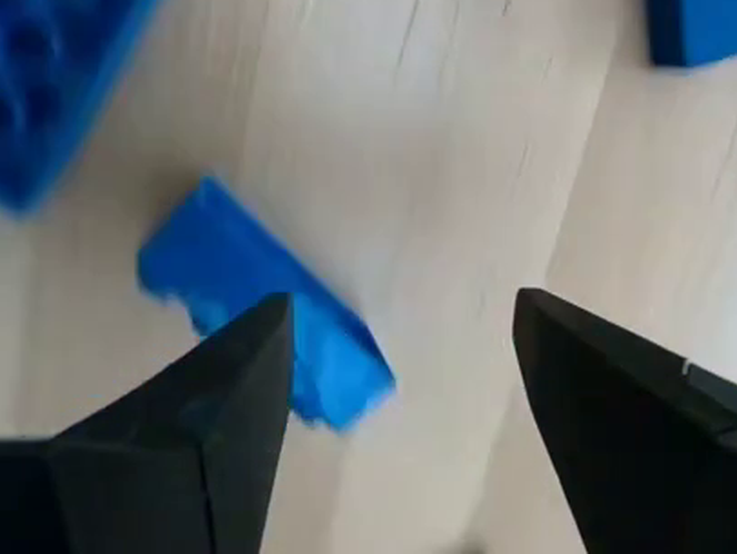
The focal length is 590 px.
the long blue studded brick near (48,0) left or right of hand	left
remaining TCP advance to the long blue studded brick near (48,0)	0.029m
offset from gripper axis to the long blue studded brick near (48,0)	left by 0.069m, up by 0.057m
